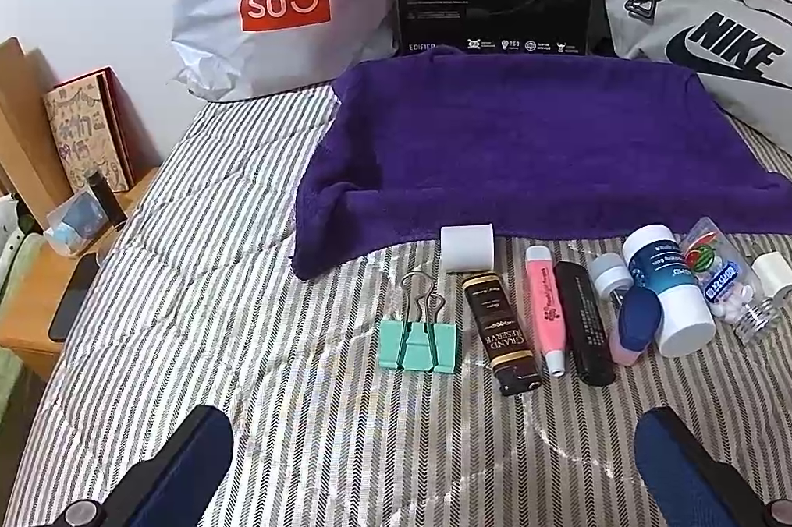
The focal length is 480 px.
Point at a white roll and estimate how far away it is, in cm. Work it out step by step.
Location: (467, 245)
Edges: (441, 249), (494, 249)
Size in pixels = 494 - 441 = 53 px
Actual size ≈ 3.1 cm
Depth = focal length * actual size / size in pixels = 480 * 3.1 / 53 = 28.1 cm
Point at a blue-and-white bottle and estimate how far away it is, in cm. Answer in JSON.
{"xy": [667, 290], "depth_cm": 24.2}
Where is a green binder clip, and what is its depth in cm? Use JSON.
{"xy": [418, 344], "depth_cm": 25.4}
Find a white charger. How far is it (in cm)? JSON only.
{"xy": [775, 273], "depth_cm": 25.2}
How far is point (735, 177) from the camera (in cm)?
32.7
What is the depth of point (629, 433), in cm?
22.0
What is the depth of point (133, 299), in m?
0.300
